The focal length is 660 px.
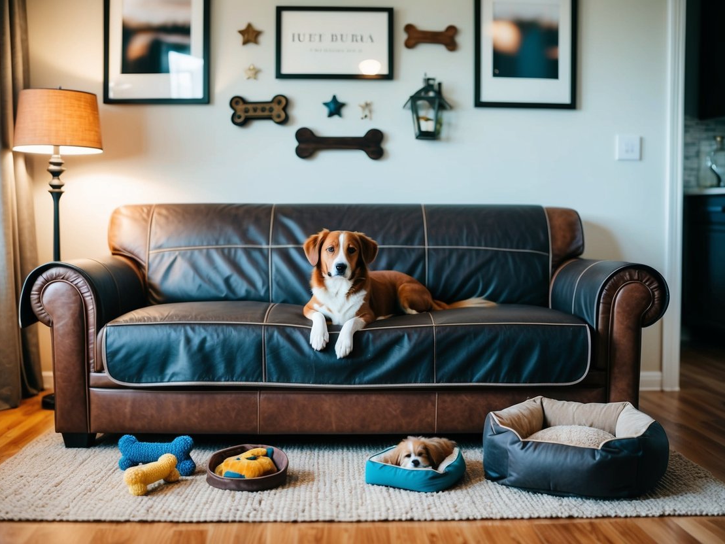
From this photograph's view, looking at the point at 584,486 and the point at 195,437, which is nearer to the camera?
the point at 584,486

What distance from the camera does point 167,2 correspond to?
11.1ft

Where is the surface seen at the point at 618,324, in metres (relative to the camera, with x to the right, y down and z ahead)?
(0.95, 0.20, 2.48)

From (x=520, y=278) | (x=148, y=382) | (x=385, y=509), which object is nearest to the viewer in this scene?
(x=385, y=509)

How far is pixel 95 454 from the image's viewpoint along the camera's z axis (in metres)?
2.42

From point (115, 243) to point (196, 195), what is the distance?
0.51 m

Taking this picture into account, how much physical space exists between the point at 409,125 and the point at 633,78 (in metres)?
1.22

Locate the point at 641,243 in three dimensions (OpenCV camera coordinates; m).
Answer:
(1.49, -0.15, 3.57)

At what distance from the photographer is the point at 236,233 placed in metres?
3.13

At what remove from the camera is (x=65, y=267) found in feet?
8.02

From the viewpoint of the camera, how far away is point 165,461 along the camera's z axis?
209cm

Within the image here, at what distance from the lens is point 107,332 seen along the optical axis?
240 centimetres

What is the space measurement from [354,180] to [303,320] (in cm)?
119

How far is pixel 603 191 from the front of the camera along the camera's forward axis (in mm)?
3544

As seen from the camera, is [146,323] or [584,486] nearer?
[584,486]

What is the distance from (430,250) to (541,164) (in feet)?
2.87

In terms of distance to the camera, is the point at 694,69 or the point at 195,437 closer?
the point at 195,437

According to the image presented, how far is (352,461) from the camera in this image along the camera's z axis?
235 centimetres

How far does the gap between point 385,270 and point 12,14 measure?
220 centimetres

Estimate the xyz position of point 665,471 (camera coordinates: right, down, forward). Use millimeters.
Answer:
(979, 646, 2159)

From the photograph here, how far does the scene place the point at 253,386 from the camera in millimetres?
2431

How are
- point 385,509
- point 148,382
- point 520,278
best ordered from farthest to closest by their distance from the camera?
point 520,278
point 148,382
point 385,509

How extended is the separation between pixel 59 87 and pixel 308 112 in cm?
120
